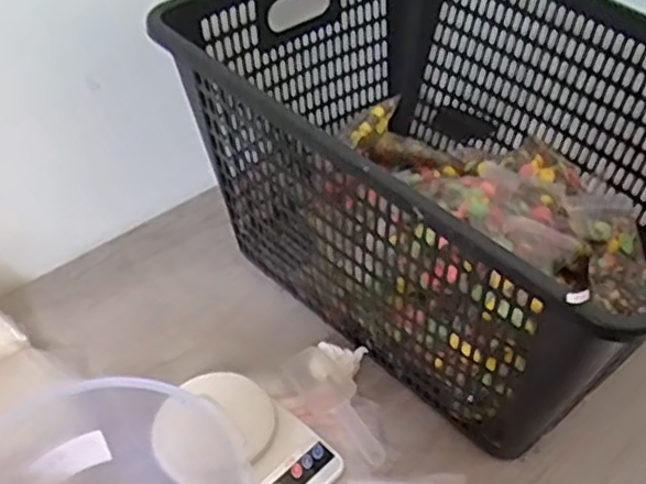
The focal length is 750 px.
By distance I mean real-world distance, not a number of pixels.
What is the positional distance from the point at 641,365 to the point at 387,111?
17.01 inches

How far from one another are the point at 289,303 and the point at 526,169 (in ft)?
1.049

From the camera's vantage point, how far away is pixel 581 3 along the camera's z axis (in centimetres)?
83.2

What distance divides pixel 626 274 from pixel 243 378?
39.5 centimetres

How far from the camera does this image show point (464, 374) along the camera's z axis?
2.246ft

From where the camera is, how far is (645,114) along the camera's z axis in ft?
2.748

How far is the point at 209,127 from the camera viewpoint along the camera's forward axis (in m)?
0.774

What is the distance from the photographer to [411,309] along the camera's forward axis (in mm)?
680

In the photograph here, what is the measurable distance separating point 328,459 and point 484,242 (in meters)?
0.316

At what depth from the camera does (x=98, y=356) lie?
2.686ft

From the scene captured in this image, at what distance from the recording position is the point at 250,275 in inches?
36.52

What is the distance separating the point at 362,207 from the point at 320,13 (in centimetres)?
34.7

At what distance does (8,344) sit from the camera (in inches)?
31.34

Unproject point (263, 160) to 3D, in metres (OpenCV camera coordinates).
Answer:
(-0.056, -0.076, 0.727)

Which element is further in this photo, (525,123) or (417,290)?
(525,123)

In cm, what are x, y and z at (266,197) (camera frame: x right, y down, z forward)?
(-5.6, -4.3, 76.5)

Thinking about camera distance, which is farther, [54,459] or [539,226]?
[539,226]

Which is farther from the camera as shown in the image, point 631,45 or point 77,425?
point 631,45

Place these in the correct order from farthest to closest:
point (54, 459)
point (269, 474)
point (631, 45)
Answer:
point (631, 45)
point (269, 474)
point (54, 459)

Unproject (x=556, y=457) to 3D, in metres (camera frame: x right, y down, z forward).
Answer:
(0.242, 0.223, 0.747)

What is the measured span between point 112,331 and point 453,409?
392 mm

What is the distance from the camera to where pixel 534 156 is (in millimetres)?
897

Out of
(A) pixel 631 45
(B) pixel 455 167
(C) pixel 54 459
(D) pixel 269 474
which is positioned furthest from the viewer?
(B) pixel 455 167
